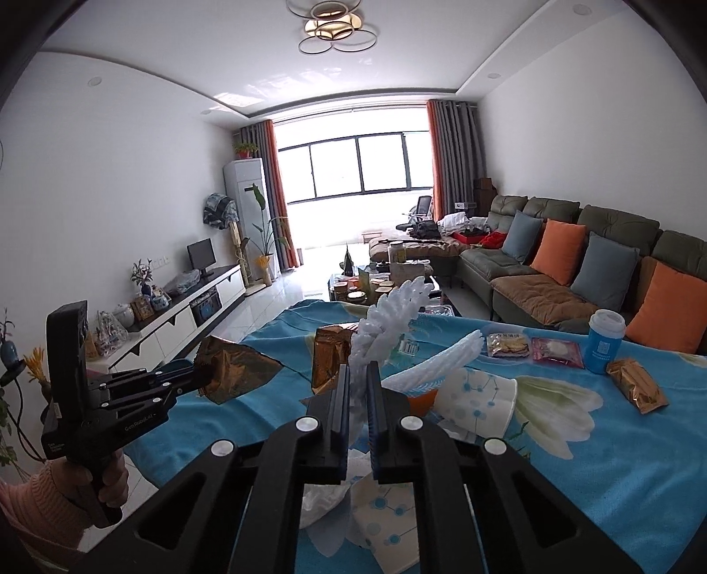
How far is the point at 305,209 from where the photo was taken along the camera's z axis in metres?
4.541

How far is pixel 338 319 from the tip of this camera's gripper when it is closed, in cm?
35.0

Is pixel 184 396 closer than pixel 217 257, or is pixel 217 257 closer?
pixel 184 396

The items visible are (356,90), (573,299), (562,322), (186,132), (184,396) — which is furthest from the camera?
(356,90)

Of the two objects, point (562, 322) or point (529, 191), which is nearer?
point (562, 322)

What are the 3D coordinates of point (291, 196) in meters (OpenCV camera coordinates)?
(-1.123, -1.937, 4.421)

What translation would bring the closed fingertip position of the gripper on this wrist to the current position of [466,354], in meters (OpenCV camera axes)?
(0.096, 0.006, 0.094)

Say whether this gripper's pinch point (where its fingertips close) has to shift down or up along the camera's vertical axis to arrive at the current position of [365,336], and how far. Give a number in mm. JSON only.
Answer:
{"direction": "up", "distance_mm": 22}

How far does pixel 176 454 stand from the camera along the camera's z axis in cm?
20.6

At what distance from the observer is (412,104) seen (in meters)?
2.879

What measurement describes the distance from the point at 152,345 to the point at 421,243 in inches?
91.92

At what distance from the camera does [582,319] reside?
0.899 metres

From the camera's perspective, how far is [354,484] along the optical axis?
0.505 ft

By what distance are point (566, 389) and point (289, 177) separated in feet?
15.976

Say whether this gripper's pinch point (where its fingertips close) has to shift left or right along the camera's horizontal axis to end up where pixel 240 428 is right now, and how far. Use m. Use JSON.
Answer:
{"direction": "left", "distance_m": 0.124}

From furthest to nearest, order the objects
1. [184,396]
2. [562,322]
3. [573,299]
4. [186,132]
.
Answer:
[186,132], [573,299], [562,322], [184,396]

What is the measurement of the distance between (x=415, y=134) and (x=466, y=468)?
485.3 centimetres

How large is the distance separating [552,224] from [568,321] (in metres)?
0.897

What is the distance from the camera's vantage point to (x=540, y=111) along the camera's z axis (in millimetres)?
1517

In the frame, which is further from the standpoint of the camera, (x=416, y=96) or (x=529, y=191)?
(x=416, y=96)

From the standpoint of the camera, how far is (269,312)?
7.984 ft

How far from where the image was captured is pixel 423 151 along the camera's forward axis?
3909mm

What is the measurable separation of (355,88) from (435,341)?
135.32 inches

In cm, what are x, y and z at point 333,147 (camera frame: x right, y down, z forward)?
(-36.7, -268.3, 400.0)

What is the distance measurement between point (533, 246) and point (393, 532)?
209.0 cm

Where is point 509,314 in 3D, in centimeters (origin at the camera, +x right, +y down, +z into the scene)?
(84.8, 4.4, 132.7)

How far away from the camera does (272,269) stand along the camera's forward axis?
10.927ft
